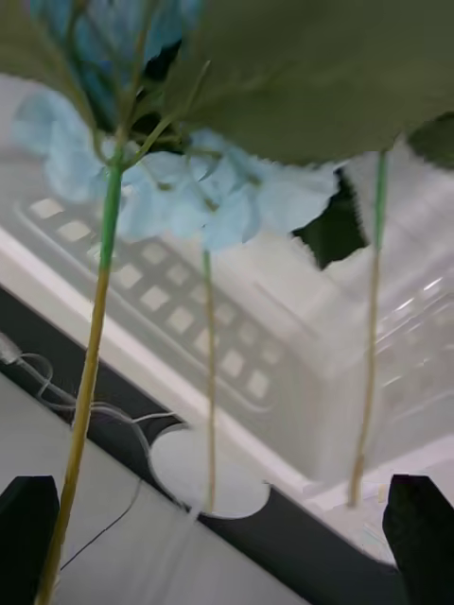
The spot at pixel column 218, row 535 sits 1851 mm from the camera.
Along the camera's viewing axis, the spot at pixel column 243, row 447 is 256 mm out.
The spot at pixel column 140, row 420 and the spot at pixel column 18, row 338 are 669 mm apart.
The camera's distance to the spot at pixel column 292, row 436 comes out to 267 mm.
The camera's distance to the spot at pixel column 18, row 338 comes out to 1679 mm.
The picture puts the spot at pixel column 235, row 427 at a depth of 249 mm.
